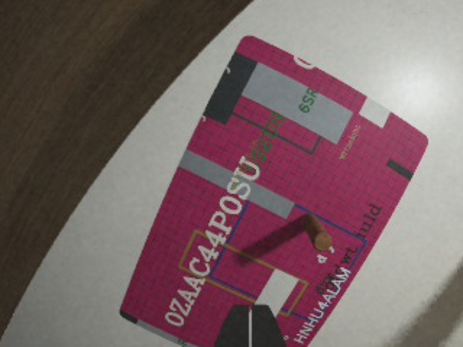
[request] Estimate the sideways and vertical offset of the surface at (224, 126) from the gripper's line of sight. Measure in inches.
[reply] 1.1 inches left, 2.2 inches up
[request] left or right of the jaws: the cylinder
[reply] right
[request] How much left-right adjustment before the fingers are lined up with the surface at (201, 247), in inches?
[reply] 2.3 inches left
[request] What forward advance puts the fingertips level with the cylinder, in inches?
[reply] about 6.2 inches
